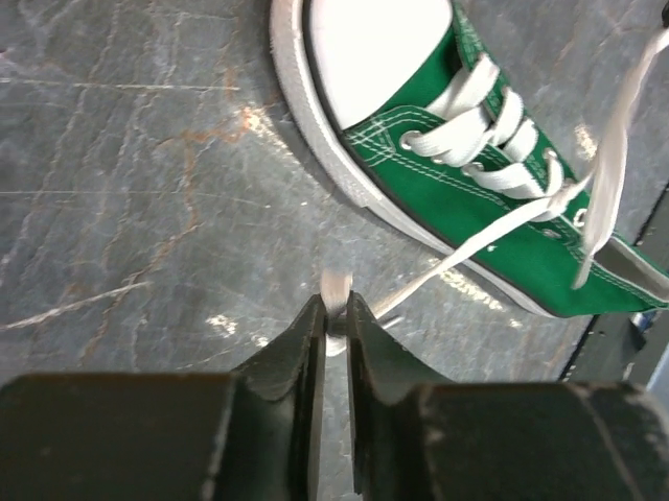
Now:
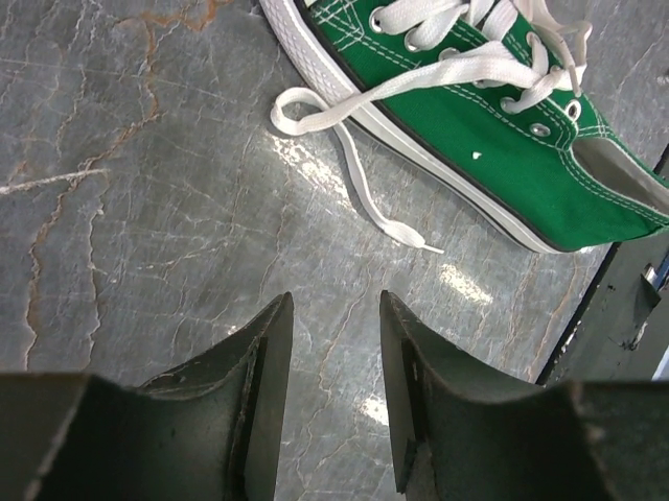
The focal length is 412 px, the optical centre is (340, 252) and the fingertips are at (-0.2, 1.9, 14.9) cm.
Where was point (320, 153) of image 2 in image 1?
[345, 244]
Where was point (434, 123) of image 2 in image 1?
[454, 222]
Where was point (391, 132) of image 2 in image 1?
[413, 228]
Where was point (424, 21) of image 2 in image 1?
[454, 147]
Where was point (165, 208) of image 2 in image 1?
[203, 311]
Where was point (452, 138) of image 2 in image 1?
[469, 235]
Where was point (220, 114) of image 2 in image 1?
[253, 219]
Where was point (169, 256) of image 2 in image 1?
[206, 354]
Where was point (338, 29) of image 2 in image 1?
[370, 149]
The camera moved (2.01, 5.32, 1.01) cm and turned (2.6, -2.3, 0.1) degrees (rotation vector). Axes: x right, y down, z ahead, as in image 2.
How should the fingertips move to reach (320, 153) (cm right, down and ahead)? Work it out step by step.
Match in image 1: (345, 244)
Lens distortion: small
With the camera's turn undone = (345, 244) rotated by (-2.6, 2.3, -0.1) degrees = (362, 263)
Parallax in y = 263 - 153 = 110 px
Pixels from centre = 263 - 252 = 11 px
Depth = (focal length × move down - pixels from centre × move ahead) / parallax = (412 × 5.32 - 11 × 1.01) / 110 = (2191.84 - 11.11) / 110 = 2180.73 / 110 = 19.8 cm
Right of the camera = (x - centre x) × depth / focal length = (320 - 340) × 19.8 / 412 = -1.0 cm
Down from the camera = (y - centre y) × depth / focal length = (153 - 252) × 19.8 / 412 = -4.8 cm
From the fingertips = (right, down, depth) - fingertips = (-1.0, -4.8, 19.8) - (-0.2, 1.9, 14.9) = (-0.8, -6.7, 4.9) cm
If I closed now, would that point be between the fingertips? no
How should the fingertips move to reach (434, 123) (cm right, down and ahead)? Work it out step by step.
Match in image 1: (454, 222)
Lens distortion: small
With the camera's turn undone = (454, 222) rotated by (-2.6, 2.3, -0.1) degrees = (472, 240)
Parallax in y = 240 - 123 = 117 px
Pixels from centre = 240 - 252 = -12 px
Depth = (focal length × move down - pixels from centre × move ahead) / parallax = (412 × 5.32 - (-12) × 1.01) / 117 = (2191.84 - (-12.12)) / 117 = 2203.96 / 117 = 18.8 cm
Right of the camera = (x - centre x) × depth / focal length = (434 - 340) × 18.8 / 412 = 4.3 cm
Down from the camera = (y - centre y) × depth / focal length = (123 - 252) × 18.8 / 412 = -5.9 cm
From the fingertips = (right, down, depth) - fingertips = (4.3, -5.9, 18.8) - (-0.2, 1.9, 14.9) = (4.5, -7.8, 3.9) cm
If I closed now, would that point be between the fingertips? no
